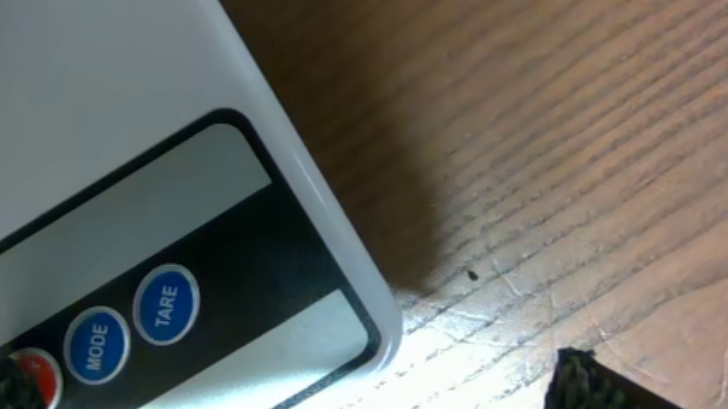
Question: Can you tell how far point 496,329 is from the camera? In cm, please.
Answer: 13.1

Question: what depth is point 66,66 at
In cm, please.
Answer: 7.9

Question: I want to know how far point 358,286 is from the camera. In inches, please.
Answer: 4.0

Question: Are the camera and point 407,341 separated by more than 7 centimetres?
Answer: Yes

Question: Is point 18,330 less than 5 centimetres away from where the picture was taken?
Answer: No

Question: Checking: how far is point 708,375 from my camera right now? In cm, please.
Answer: 14.7

